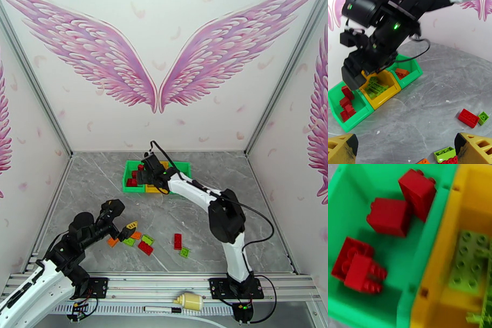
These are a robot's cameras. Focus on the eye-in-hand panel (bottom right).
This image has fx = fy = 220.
Of the spot at (387, 278) and the bright green bin located at (354, 312), the one farther from the camera is the spot at (387, 278).
The distance from the camera to the spot at (429, 179) is 20 centimetres.
By my estimate, the spot at (424, 193) is 19 centimetres from the camera.
The segment joining the bright green bin located at (354, 312) and the spot at (444, 293) has a length of 9 centimetres.
In the depth comparison of the spot at (362, 202) and the spot at (444, 293), the closer one is the spot at (444, 293).
Taking depth into account, the spot at (341, 318) and the spot at (362, 202) are 14 centimetres apart.
The estimated depth of the spot at (341, 318) from the camera is 20 centimetres.
In camera coordinates, the spot at (431, 194) has a depth of 20 centimetres.
